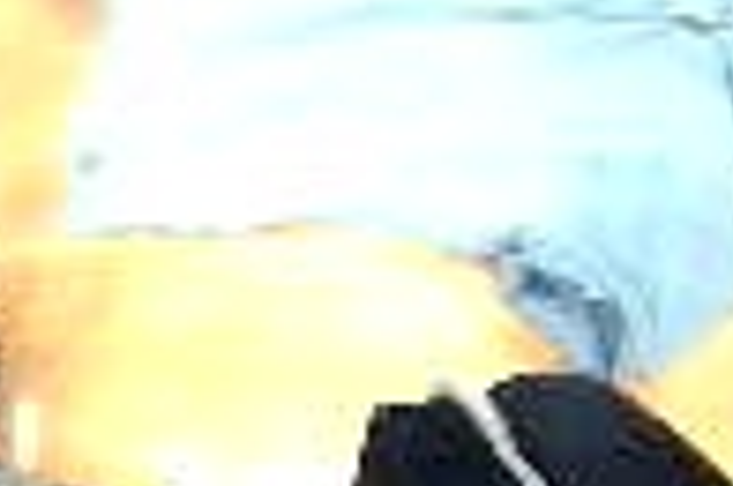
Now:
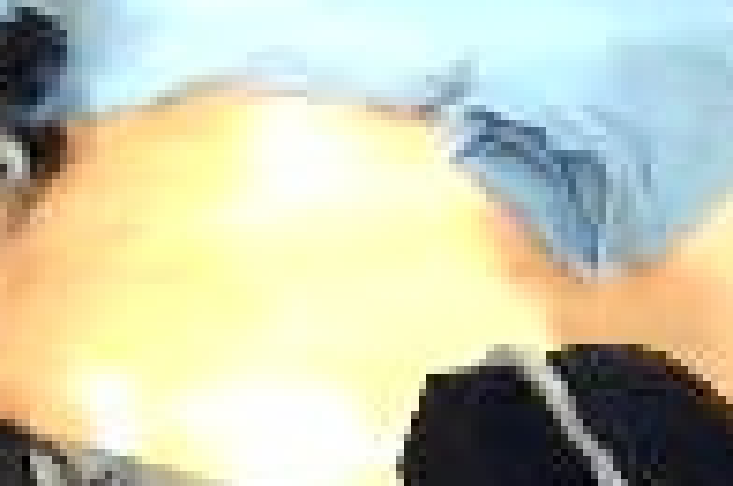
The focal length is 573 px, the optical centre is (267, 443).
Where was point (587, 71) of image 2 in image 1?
[609, 233]
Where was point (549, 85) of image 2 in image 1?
[581, 245]
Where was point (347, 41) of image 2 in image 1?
[420, 193]
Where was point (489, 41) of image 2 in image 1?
[534, 202]
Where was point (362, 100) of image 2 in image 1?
[435, 250]
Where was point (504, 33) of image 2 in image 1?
[546, 197]
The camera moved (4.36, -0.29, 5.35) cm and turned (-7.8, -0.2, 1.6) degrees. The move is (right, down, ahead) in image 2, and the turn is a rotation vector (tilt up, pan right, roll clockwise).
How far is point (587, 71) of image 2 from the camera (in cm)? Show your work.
Match in image 1: (609, 233)
Lens distortion: too large to triangulate
Depth by eye ≈ 16.5 cm
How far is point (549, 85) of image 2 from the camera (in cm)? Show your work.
Match in image 1: (581, 245)
Lens distortion: too large to triangulate
Depth by eye ≈ 17.4 cm
